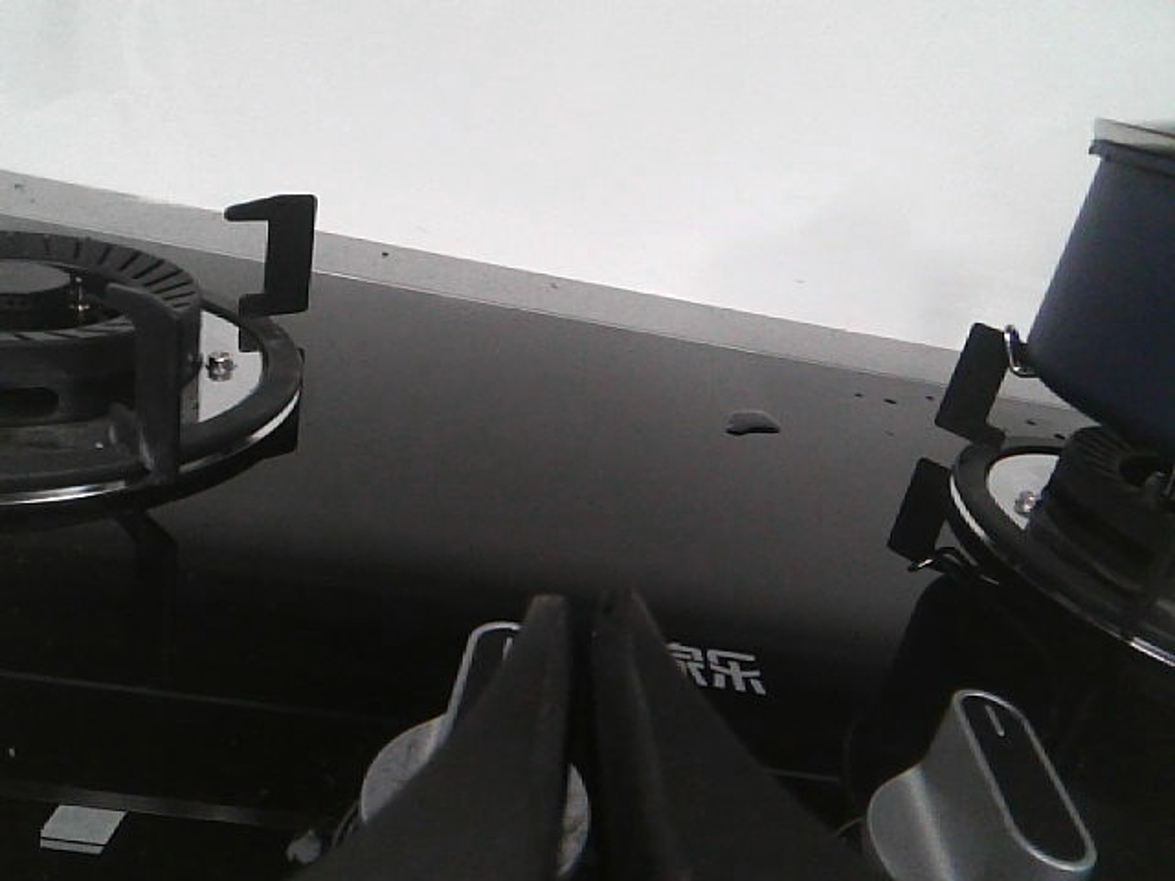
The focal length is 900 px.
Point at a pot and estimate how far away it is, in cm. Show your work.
Position in the image: (1119, 294)
Edge pixels: (1099, 123), (1099, 419)
Size in the image = 419 − 123 = 296 px
Physical size ≈ 10.5 cm
Distance from the camera = focal length × physical size ÷ size in the image = 900 × 10.5 ÷ 296 = 31.9 cm
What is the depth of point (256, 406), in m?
0.314
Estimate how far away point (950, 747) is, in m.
0.184
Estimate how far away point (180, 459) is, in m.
0.275
